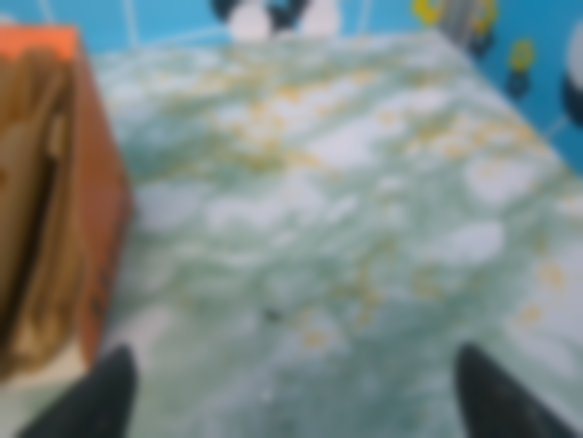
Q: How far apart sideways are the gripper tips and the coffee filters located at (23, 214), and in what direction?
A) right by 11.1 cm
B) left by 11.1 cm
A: B
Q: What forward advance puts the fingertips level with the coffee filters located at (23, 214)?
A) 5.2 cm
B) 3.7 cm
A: A
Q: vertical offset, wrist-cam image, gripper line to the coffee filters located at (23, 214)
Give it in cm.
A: Up by 1.3 cm.
